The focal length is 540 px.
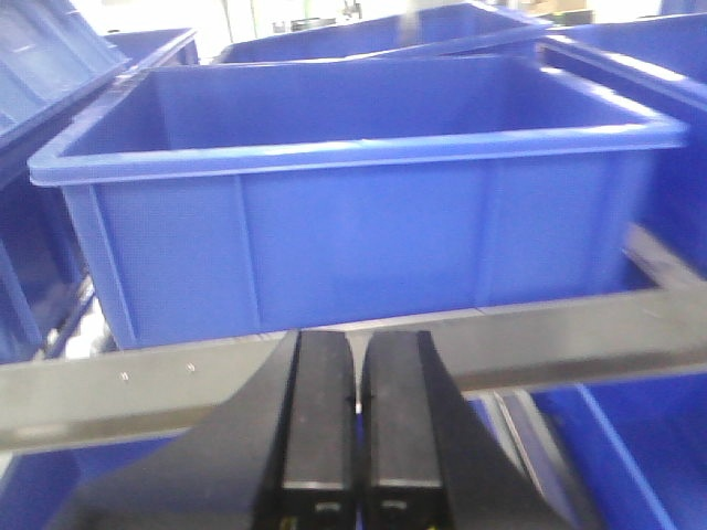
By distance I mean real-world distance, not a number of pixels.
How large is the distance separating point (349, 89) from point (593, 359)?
0.441 m

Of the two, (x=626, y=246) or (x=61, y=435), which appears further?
(x=626, y=246)

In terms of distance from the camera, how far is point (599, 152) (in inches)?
16.55

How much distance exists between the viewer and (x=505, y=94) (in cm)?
72.0

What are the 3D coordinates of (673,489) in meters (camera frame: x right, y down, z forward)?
(0.525, 0.394, 0.864)

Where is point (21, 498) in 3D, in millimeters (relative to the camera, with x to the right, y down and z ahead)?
(-420, 340, 721)

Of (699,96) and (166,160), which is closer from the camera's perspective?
(166,160)

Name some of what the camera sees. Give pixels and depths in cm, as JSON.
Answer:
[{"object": "shelf rail", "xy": [574, 343], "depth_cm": 45.4}]

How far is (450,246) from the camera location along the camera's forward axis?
44.5 cm

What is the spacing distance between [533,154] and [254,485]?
0.390m

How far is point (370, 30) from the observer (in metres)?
1.207

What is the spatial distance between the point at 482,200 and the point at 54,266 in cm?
43.8

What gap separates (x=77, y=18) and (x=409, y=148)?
56.7cm

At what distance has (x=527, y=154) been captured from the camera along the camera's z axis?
410 mm

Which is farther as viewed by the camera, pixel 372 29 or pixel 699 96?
pixel 372 29

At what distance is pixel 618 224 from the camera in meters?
0.460

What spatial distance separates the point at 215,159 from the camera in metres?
0.383

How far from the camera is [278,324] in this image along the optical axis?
45.9cm
